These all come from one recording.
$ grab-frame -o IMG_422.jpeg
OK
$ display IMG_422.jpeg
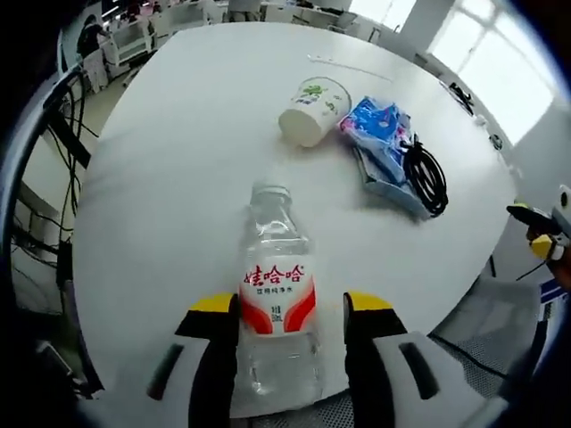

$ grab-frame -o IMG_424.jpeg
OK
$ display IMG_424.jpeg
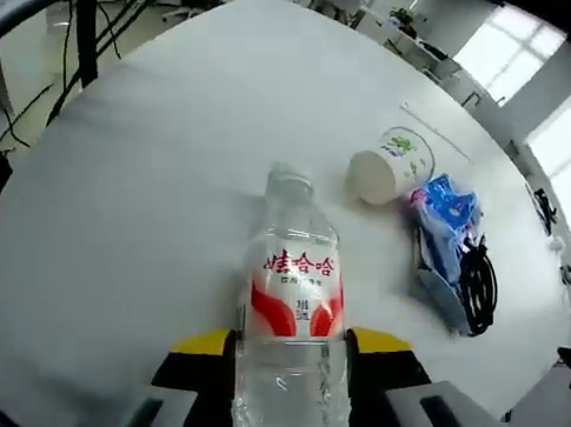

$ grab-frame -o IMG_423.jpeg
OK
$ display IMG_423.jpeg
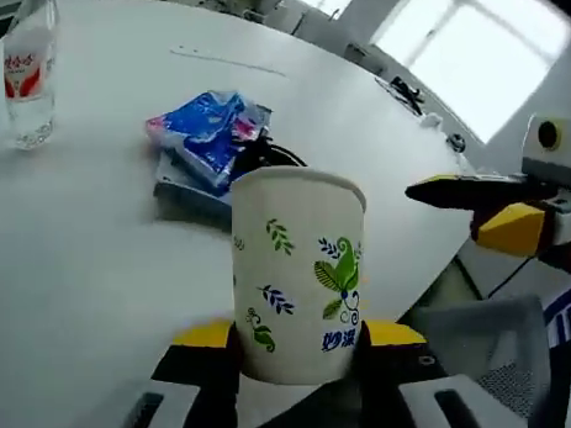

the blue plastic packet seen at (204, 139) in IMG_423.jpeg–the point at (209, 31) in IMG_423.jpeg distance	57.4 cm
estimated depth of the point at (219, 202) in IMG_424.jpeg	18.5 cm
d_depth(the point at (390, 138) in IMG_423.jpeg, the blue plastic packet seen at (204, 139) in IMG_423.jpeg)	42.8 cm
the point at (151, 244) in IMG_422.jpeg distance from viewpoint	14.6 cm
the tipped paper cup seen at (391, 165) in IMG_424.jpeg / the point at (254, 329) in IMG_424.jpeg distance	16.9 cm
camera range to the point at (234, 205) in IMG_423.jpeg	10.7 cm
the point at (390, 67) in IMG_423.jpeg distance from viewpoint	231.1 cm
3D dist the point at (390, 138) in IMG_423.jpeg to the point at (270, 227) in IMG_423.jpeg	67.8 cm
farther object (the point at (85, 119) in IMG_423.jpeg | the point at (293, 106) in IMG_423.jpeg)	the point at (293, 106) in IMG_423.jpeg
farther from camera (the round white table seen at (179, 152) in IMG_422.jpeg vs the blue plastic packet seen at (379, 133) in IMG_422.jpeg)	the blue plastic packet
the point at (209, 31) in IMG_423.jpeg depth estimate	57.9 cm
